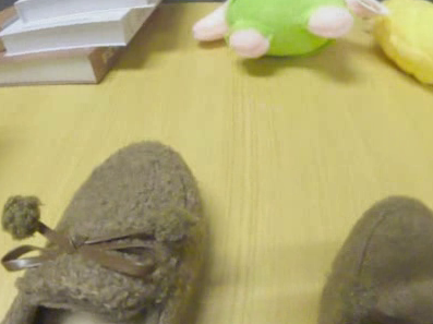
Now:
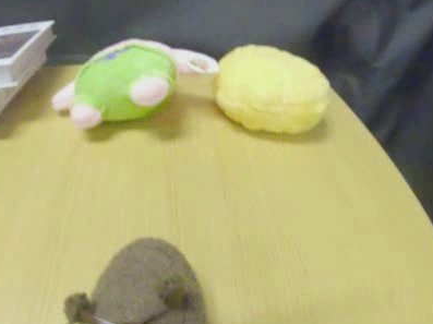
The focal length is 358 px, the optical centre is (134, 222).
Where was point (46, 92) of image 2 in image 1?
[179, 23]
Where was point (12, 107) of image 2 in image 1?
[143, 35]
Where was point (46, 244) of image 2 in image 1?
[226, 200]
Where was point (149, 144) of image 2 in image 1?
[319, 85]
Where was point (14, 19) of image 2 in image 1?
out of view
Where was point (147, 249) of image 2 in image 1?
[411, 214]
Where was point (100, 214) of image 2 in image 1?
[291, 164]
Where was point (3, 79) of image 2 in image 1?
out of view
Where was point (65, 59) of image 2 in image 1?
out of view
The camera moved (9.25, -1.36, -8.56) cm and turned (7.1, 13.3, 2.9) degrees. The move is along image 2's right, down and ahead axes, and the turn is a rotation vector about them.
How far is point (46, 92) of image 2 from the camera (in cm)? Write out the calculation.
Match in image 1: (179, 23)
Lens distortion: too large to triangulate
Depth ≈ 57.5 cm
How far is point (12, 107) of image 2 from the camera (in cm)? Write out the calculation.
Match in image 1: (143, 35)
Lens distortion: too large to triangulate
Depth ≈ 54.3 cm
